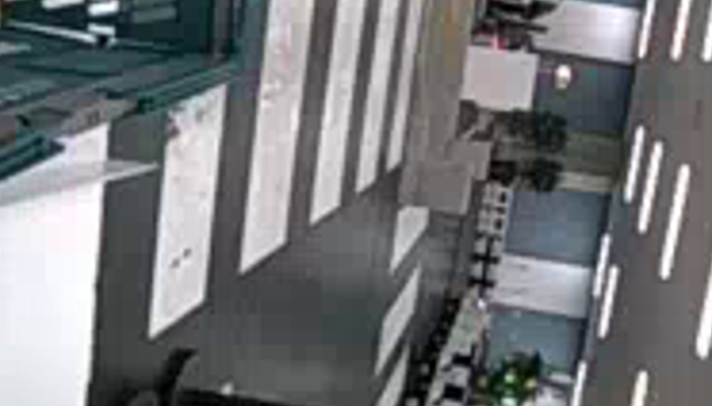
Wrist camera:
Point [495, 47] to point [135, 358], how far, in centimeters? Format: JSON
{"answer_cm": 663.3}

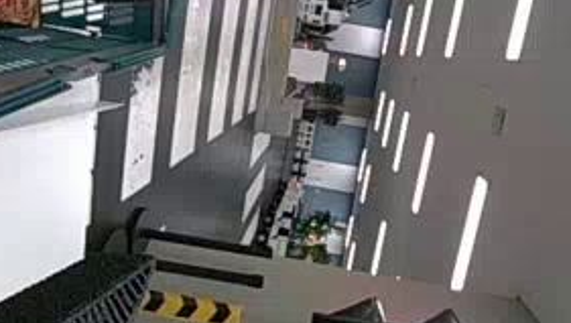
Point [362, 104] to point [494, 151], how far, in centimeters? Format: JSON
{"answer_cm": 1082.6}

